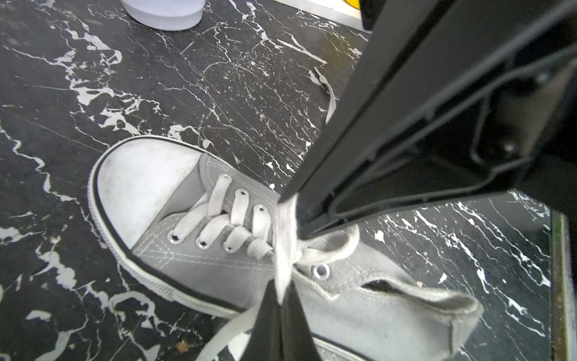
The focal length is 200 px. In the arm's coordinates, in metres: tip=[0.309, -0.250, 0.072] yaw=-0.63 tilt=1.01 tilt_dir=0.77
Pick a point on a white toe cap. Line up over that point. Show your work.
White toe cap: at (140, 187)
Where the gripper would land: (282, 289)
Offset right in the image: about -0.083 m
Offset up in the image: about 0.051 m
Image right, in the arm's axes = (cos(yaw), sin(yaw)) = (cos(-0.63), sin(-0.63)) = (0.808, -0.589)
Image up, in the arm's axes = (-sin(yaw), cos(yaw)) = (0.589, 0.808)
Move = offset right * image right + offset up * image up = -0.083 * (0.808, -0.589) + 0.051 * (0.589, 0.808) = (-0.037, 0.090) m
Goal = tip + move = (0.309, -0.250) + (-0.037, 0.090) = (0.272, -0.160) m
Length of the move = sqrt((-0.037)^2 + 0.090^2) = 0.097 m
Already lined up (within 0.02 m)? 0.097 >= 0.02, so no
